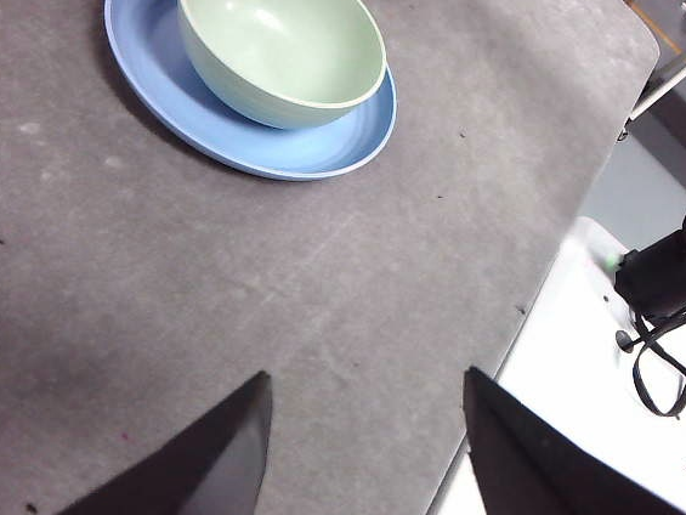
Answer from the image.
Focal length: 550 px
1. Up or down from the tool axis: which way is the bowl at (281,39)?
Up
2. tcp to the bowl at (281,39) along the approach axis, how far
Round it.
Roughly 33cm
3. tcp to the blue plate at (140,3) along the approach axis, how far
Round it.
Roughly 28cm
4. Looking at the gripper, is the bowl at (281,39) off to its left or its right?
Left
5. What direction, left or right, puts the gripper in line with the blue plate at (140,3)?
Left
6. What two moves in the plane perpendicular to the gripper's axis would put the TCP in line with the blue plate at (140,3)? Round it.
15cm left / 10cm up
